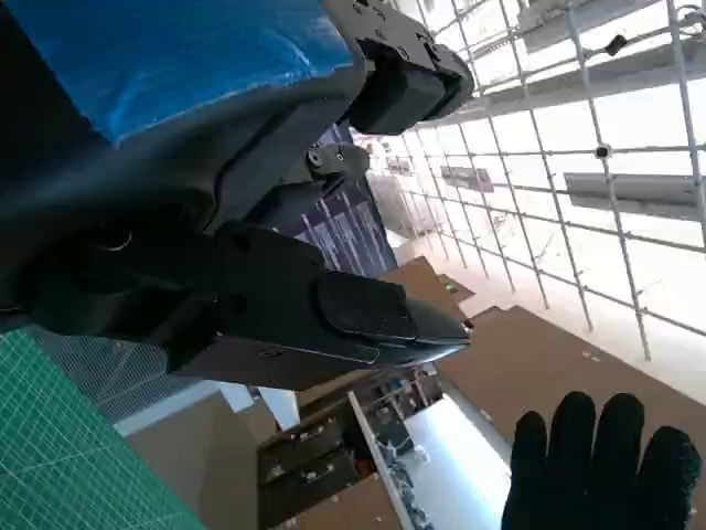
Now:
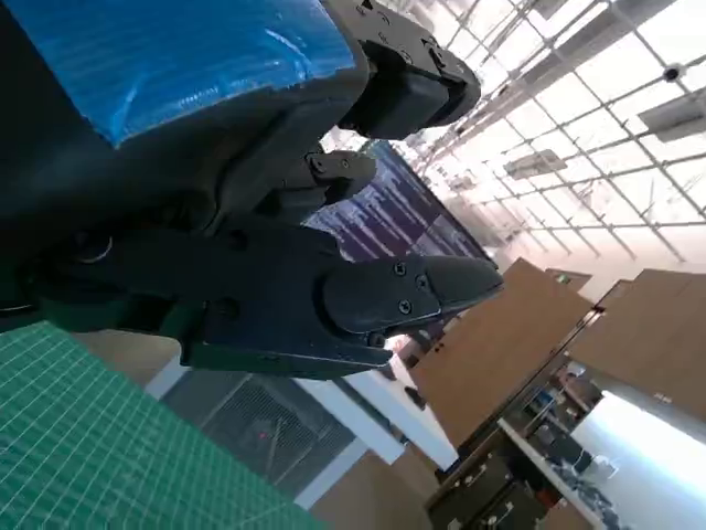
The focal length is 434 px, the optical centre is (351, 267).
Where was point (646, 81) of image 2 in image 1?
[581, 148]
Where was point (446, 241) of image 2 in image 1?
[361, 226]
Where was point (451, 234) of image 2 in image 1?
[368, 222]
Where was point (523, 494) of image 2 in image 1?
[346, 460]
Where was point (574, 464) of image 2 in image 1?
[397, 447]
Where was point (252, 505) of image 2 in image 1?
[83, 440]
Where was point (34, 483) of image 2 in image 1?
out of view
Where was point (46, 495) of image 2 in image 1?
out of view
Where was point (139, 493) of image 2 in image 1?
out of view
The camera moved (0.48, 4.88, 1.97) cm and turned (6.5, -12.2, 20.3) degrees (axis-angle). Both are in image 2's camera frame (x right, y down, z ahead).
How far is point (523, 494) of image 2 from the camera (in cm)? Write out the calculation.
In image 1: (346, 460)
Lens distortion: small
Without the rotation = (346, 460) rotated by (-6.5, 12.2, -20.3) degrees = (525, 502)
Shift in y = 502 - 494 = 8 px, too small to triangulate
Depth ≈ 225.2 cm
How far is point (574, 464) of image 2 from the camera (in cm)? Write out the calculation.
In image 1: (397, 447)
Lens distortion: small
Without the rotation = (397, 447) rotated by (-6.5, 12.2, -20.3) degrees = (576, 473)
Shift in y = 473 - 464 = 9 px, too small to triangulate
Depth ≈ 230.1 cm
